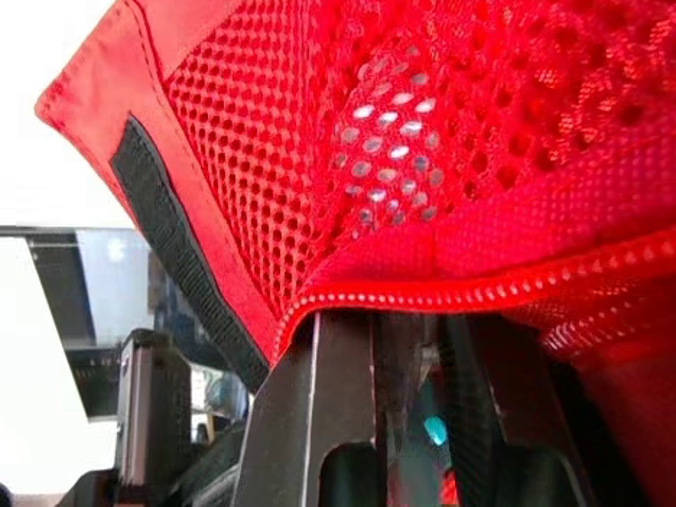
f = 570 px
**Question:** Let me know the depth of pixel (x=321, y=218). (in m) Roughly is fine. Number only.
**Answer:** 0.10

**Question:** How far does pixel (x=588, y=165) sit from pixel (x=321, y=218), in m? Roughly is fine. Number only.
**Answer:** 0.05

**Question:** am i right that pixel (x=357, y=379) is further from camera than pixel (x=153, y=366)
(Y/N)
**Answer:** N

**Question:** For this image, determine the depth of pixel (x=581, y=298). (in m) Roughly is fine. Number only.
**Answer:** 0.06

